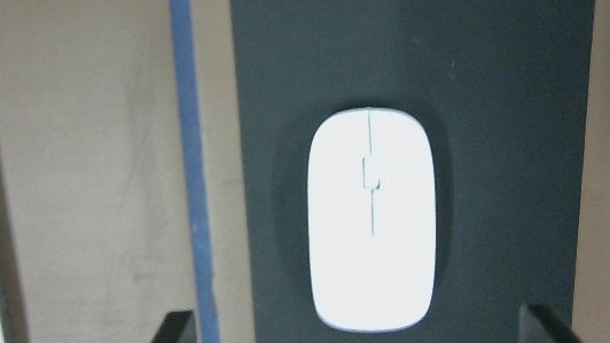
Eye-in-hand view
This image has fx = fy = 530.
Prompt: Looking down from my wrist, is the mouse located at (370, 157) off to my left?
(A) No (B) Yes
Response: A

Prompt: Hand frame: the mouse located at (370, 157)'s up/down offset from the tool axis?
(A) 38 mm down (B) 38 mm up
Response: B

